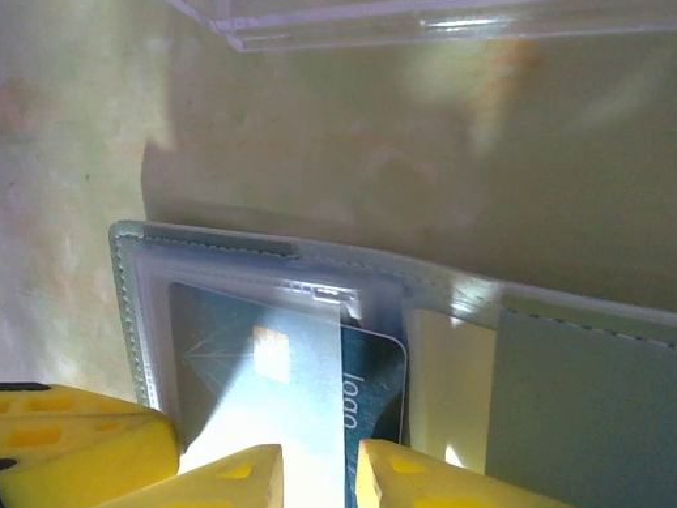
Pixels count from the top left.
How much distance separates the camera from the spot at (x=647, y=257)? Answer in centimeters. around 6.9 centimeters
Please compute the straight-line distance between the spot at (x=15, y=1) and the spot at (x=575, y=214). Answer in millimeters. around 158 millimeters
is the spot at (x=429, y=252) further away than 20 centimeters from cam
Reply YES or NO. NO
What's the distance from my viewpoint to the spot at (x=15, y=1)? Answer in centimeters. around 14.2 centimeters
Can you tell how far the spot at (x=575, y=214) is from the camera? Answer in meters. around 0.073 meters
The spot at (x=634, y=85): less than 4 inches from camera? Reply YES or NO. YES
